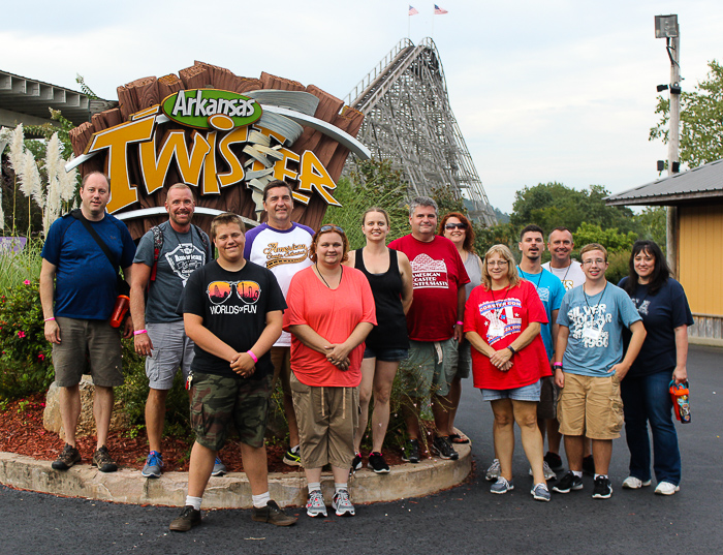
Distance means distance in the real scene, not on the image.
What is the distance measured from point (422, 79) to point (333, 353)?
34.7 metres

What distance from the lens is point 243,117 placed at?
6.06m

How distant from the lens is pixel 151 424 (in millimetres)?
3979

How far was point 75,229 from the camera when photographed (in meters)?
4.00

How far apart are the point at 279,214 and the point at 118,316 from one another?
128cm

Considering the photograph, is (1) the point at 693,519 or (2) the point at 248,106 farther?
(2) the point at 248,106

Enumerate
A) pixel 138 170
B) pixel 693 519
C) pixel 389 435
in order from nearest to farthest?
pixel 693 519 → pixel 389 435 → pixel 138 170

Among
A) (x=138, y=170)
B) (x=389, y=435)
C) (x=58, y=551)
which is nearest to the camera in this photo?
(x=58, y=551)

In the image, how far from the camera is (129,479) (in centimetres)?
384

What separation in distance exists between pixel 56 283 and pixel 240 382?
160 cm

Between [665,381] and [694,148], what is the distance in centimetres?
2940

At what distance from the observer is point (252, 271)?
3535 millimetres

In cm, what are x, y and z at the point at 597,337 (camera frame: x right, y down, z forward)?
(163, 41, 412)

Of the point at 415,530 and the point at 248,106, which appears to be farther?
the point at 248,106

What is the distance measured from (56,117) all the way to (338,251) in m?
5.97

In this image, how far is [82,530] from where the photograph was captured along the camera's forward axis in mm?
3381

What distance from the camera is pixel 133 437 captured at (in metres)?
4.54

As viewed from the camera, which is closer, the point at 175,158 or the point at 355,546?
the point at 355,546

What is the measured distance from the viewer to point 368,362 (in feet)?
13.3

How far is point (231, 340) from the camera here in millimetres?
3410

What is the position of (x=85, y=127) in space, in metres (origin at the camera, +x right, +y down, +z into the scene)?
(-2.59, -1.40, 5.58)

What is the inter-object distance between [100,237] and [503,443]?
3.12 m

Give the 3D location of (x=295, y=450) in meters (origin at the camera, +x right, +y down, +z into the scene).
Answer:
(-0.47, 1.23, 4.25)
